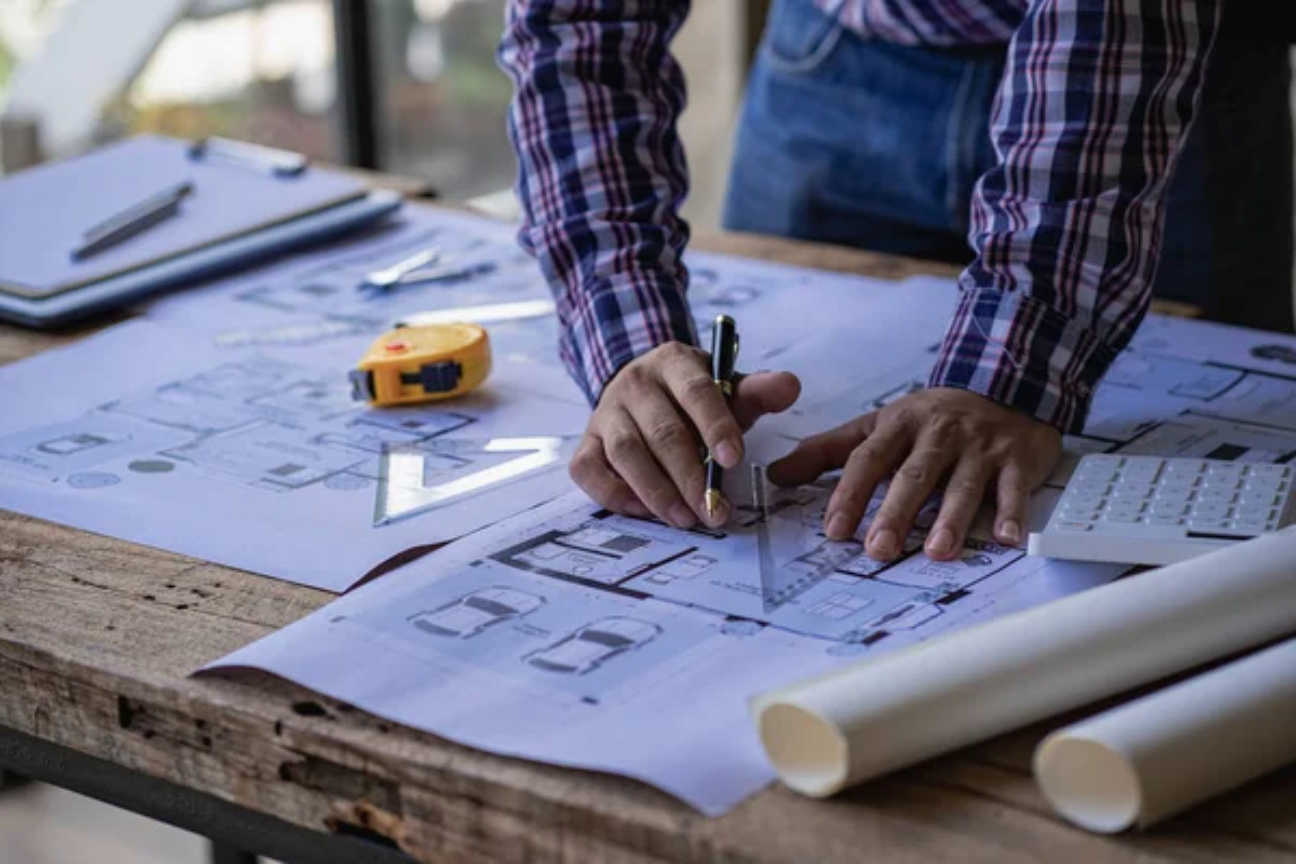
For this photo, is the white calculator at pixel (1163, 508) or the clipboard clip at pixel (249, 156) closer to the camera? The white calculator.
For this photo, is the spot at pixel (1070, 124) or the spot at pixel (1221, 199) closer to the camera? The spot at pixel (1070, 124).
For this photo, is the spot at pixel (545, 739) or the black pen at pixel (726, 389) closer to the camera? The spot at pixel (545, 739).
distance camera the yellow tape measure at pixel (422, 363) 1.71 m.
Not the pixel distance, the real one: how far is the clipboard clip at pixel (249, 156) from the white calculator at pixel (1163, 508)? 1.04 m.
Please verify whether the lens is less than 4 m from the spot at pixel (1007, 197). Yes.
